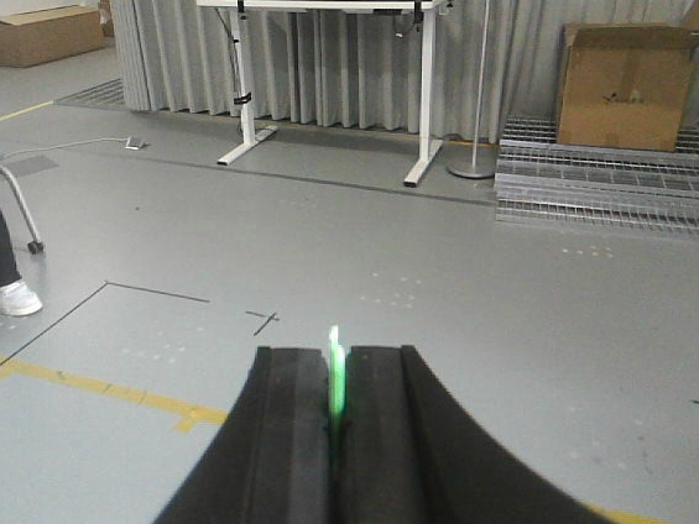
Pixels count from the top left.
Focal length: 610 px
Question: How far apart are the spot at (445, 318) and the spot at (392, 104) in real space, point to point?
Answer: 1.84 meters

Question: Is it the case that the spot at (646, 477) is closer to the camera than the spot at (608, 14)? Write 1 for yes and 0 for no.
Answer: 1

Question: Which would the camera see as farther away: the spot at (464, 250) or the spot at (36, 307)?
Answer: The spot at (464, 250)

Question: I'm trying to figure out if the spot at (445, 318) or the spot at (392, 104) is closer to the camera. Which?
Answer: The spot at (445, 318)

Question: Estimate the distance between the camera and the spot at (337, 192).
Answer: 2.84 meters

